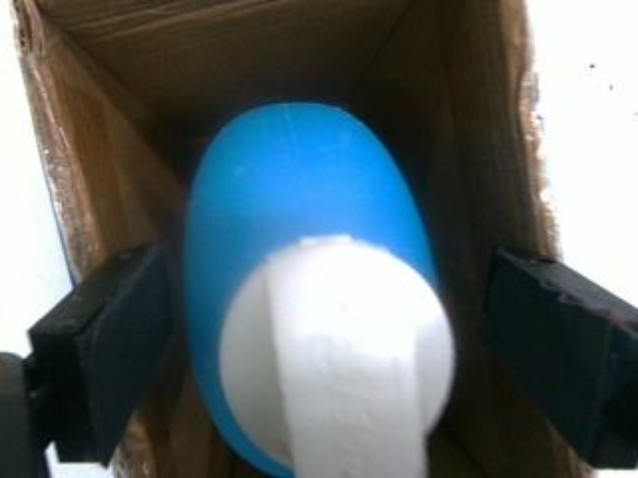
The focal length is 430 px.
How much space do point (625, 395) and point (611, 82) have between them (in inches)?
10.50

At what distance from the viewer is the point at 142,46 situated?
108 mm

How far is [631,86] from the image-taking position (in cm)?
27.1

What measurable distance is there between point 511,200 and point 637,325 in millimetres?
40

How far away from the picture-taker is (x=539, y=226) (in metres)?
0.090

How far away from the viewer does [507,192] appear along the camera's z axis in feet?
0.330

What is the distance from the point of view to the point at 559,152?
268 millimetres

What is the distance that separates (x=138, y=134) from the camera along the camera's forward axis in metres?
0.136

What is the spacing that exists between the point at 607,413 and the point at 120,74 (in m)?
0.135

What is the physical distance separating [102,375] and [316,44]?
4.56 inches

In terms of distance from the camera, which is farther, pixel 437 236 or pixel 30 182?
pixel 30 182

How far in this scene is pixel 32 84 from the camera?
79 millimetres

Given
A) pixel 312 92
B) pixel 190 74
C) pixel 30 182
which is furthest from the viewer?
pixel 30 182

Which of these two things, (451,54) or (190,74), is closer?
(451,54)

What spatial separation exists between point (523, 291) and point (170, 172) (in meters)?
0.137

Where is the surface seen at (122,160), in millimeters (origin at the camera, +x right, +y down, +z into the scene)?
(-54, -22, 115)

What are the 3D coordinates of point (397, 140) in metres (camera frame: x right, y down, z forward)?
(0.028, -0.035, 0.157)

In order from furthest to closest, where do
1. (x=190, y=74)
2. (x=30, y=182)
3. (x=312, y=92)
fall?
1. (x=30, y=182)
2. (x=312, y=92)
3. (x=190, y=74)

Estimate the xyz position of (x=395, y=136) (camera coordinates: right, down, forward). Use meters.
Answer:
(0.027, -0.037, 0.158)

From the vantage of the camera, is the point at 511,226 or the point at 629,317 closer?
the point at 629,317

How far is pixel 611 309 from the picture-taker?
0.068 metres

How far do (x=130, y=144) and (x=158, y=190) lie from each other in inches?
0.98

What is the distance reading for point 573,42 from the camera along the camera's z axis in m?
0.266
